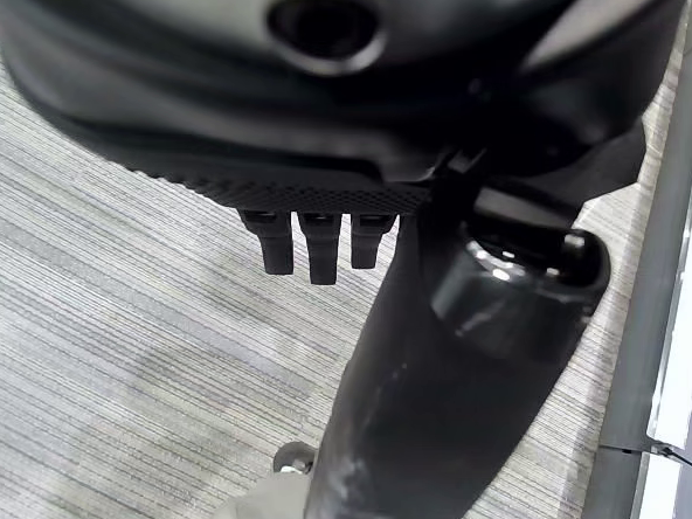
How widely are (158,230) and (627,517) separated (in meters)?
0.78

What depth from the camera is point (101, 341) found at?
489 millimetres

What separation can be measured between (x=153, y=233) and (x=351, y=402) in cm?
52.3

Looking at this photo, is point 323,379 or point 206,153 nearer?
point 206,153

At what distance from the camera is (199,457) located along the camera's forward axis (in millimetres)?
475

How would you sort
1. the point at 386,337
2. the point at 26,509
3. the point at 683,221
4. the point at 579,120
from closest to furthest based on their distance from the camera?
the point at 579,120 → the point at 386,337 → the point at 26,509 → the point at 683,221

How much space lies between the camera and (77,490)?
0.44 metres

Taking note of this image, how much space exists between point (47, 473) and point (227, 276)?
32.7 centimetres

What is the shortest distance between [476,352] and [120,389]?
0.54m

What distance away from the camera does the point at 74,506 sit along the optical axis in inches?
17.17

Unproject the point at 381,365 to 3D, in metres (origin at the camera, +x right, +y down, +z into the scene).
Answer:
(0.010, 0.029, 0.095)

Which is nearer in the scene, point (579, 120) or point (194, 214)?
point (579, 120)

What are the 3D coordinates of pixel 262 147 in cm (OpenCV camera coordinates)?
(-1.4, -1.9, 6.3)

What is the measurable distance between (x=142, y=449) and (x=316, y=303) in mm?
301

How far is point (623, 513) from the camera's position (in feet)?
1.52

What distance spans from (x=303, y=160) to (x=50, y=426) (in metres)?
0.58

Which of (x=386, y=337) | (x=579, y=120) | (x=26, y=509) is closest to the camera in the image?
(x=579, y=120)

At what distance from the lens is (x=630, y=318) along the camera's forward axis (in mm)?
636

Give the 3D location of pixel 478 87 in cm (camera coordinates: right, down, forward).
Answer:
(2.0, -2.5, 5.3)

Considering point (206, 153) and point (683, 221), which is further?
point (683, 221)

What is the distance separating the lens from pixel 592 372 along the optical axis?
1.995 feet

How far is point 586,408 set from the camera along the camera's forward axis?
1.932 ft

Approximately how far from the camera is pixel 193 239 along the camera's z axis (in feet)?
1.79
